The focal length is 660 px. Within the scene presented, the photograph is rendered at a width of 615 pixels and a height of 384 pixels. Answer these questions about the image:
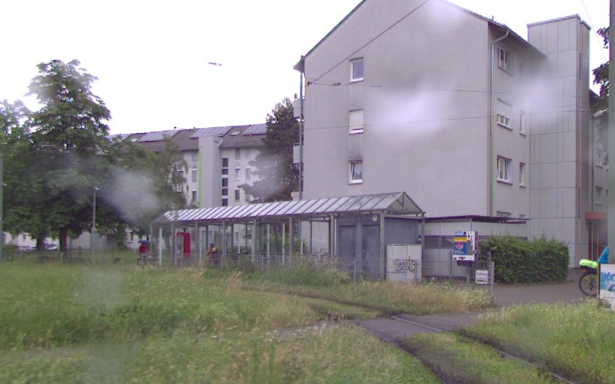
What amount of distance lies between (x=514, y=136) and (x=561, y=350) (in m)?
26.4

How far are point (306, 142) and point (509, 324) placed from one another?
2719 centimetres

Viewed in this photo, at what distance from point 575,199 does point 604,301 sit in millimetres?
23600

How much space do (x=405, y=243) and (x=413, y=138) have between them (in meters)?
10.5

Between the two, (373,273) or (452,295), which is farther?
(373,273)

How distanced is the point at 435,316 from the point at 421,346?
16.1 ft

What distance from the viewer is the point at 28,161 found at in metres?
42.3

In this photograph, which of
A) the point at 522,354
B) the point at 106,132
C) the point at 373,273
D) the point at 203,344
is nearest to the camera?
the point at 203,344

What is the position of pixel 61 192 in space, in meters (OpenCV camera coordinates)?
(-14.69, 0.07, 40.26)

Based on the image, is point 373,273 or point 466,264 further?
point 466,264

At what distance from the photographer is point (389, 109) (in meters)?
34.4

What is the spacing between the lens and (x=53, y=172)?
3979cm

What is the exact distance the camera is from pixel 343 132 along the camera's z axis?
36.1 m

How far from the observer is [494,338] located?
409 inches

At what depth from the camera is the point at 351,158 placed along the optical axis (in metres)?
35.8

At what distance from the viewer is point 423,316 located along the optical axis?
557 inches

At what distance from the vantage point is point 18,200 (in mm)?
40190

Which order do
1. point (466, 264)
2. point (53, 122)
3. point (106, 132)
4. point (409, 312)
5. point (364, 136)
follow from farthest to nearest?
point (106, 132) > point (53, 122) > point (364, 136) > point (466, 264) > point (409, 312)

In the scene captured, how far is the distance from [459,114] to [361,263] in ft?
46.3

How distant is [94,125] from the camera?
43.0m

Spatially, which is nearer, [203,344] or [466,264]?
[203,344]

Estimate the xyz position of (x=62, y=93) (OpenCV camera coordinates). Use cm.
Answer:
(-1551, -593, 4299)

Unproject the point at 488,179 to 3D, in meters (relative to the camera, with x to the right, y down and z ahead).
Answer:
(8.48, -0.53, 30.85)
